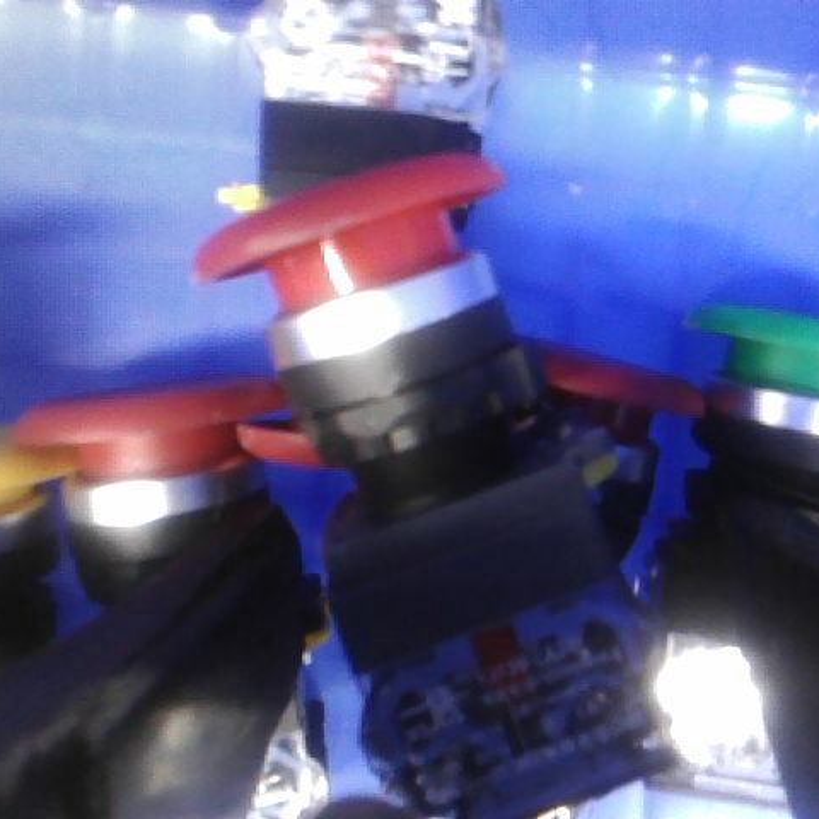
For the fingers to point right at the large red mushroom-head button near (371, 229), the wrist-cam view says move up.
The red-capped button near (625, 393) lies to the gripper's right.
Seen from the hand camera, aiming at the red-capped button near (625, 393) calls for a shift up.
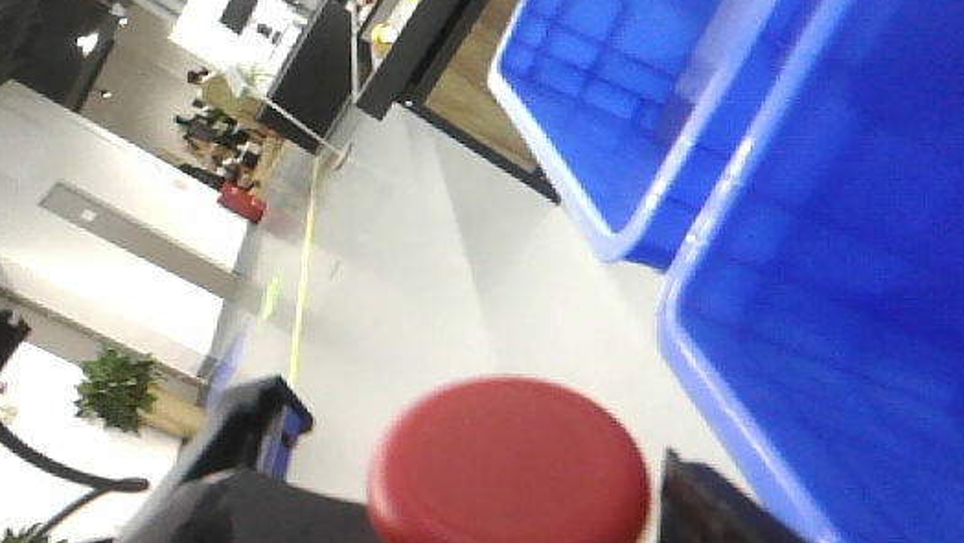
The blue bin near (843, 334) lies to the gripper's right.
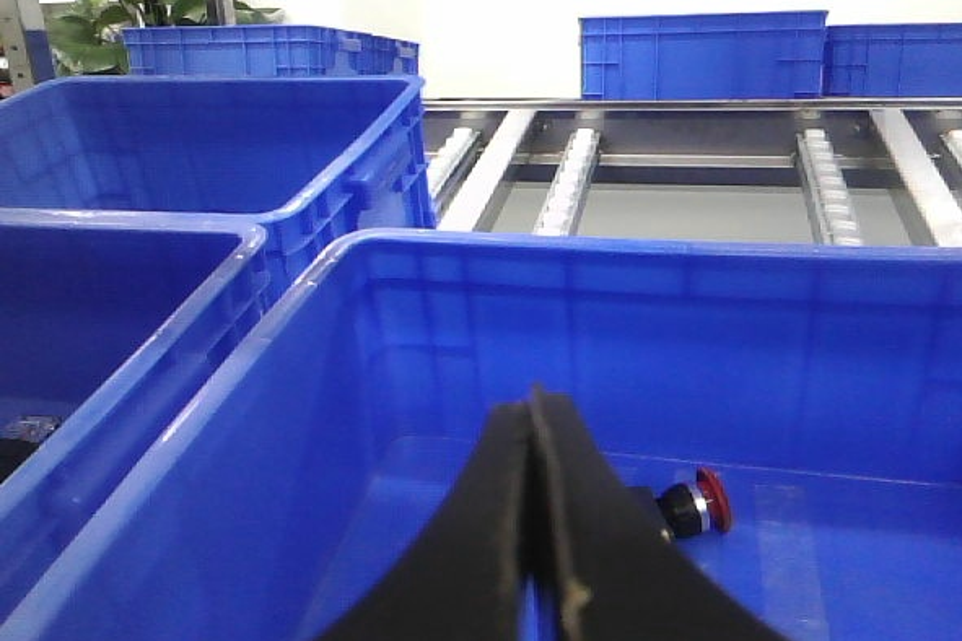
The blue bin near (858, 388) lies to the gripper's right.
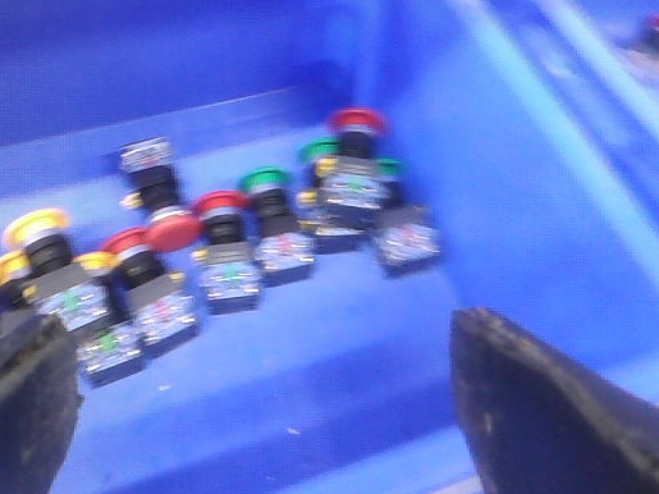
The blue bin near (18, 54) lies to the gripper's left.
